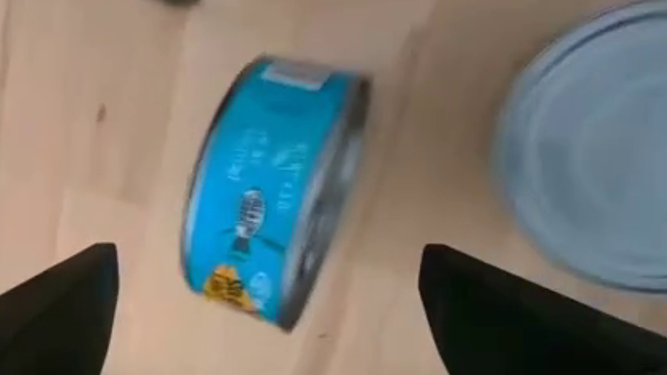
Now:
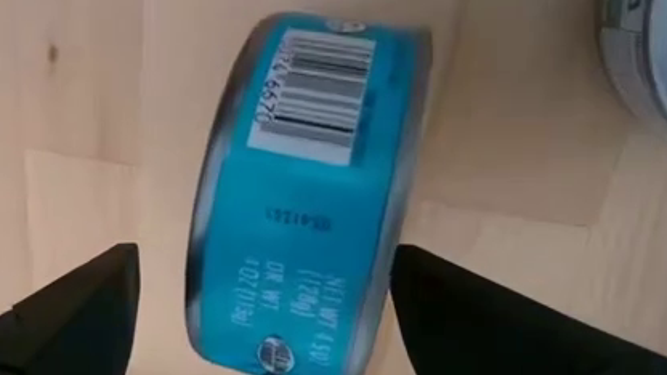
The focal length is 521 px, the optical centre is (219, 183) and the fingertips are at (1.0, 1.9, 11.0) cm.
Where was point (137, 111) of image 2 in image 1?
[156, 166]
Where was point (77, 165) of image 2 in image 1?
[104, 202]
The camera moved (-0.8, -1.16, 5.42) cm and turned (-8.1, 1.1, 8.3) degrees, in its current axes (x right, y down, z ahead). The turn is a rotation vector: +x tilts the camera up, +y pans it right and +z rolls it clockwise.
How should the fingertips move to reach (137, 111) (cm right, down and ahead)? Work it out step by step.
Match in image 1: (156, 166)
Lens distortion: small
Without the rotation = (156, 166) rotated by (8.1, -1.1, -8.3) degrees = (138, 102)
Disparity in y = 102 − 111 = -9 px, too small to triangulate
Estimated depth ≈ 17.9 cm
Right of the camera = (x − centre x) × depth / focal length = (137 − 219) × 17.9 / 521 = -2.8 cm
Down from the camera = (y − centre y) × depth / focal length = (111 − 183) × 17.9 / 521 = -2.5 cm
Offset = (right, down, depth) − fingertips = (-2.8, -2.5, 17.9) − (1.0, 1.9, 11.0) = (-3.8, -4.4, 6.9) cm
Between the fingers? no
